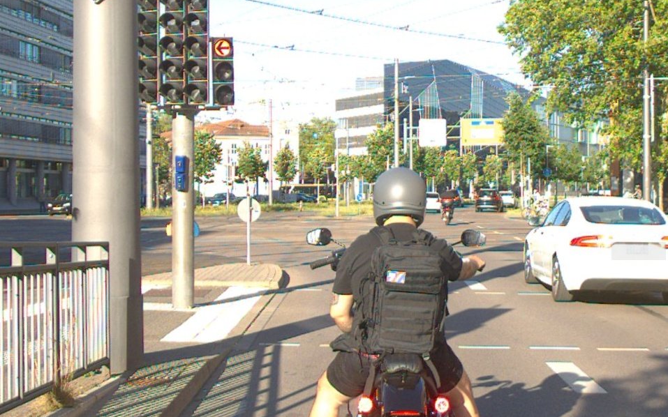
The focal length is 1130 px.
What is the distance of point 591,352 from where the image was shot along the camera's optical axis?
1067 cm

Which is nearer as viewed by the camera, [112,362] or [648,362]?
[112,362]

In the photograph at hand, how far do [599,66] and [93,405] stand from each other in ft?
199

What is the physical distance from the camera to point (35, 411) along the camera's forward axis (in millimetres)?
5989

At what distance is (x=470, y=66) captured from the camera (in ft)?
122

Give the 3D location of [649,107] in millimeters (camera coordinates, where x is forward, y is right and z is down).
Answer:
(61476, 17425, -5359)

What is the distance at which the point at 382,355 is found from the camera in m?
5.21

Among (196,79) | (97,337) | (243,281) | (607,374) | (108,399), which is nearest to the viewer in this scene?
(108,399)

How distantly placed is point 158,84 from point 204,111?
71 cm

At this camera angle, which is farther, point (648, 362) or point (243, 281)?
point (243, 281)

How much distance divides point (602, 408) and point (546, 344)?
127 inches

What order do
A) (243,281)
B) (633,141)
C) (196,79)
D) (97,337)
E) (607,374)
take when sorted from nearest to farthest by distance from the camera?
(97,337) < (607,374) < (196,79) < (243,281) < (633,141)

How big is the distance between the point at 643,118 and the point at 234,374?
5690cm

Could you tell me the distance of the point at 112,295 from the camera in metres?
8.48

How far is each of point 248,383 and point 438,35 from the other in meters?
22.7

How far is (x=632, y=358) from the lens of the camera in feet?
34.1

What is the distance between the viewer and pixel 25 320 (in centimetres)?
624

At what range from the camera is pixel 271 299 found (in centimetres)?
1534

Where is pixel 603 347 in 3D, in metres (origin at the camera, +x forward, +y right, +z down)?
(11.02, 2.66, 1.31)

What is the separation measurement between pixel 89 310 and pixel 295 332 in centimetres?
446

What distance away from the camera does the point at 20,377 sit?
6.25m

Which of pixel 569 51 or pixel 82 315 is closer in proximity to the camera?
pixel 82 315

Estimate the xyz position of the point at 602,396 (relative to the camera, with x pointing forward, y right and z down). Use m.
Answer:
(8.42, 2.02, 1.35)
